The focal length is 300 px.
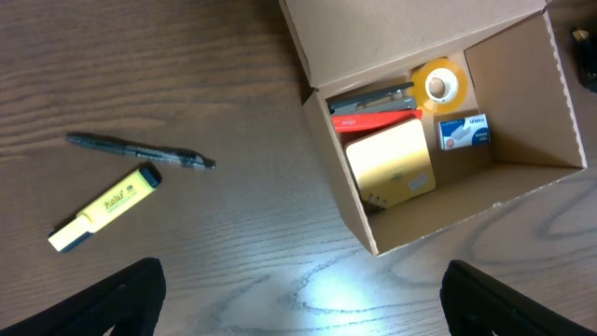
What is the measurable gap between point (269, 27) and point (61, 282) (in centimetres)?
33.6

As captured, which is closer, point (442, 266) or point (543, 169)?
point (543, 169)

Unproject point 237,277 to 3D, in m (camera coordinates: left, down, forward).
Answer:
(0.068, 0.117, 0.324)

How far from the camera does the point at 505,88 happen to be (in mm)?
286

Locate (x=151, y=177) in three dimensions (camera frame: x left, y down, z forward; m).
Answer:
(0.146, 0.009, 0.295)

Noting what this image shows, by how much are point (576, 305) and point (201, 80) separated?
0.51 meters

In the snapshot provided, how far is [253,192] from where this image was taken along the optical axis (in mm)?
319

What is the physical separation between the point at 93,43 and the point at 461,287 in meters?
0.36

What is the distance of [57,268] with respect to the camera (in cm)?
30.5

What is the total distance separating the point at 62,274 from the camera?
0.31 meters

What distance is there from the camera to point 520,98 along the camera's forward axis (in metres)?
0.27

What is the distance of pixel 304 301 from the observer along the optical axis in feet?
1.10

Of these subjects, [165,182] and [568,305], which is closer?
[165,182]

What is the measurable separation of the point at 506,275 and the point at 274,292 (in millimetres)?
275

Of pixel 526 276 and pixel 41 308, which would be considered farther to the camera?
pixel 526 276

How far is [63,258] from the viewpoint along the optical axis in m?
0.30

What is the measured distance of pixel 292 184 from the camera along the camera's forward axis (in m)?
0.32

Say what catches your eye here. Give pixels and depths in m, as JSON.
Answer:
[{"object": "pen", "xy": [140, 150], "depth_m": 0.296}, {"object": "highlighter", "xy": [104, 207], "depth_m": 0.291}, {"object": "tape roll", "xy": [441, 84], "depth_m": 0.316}]
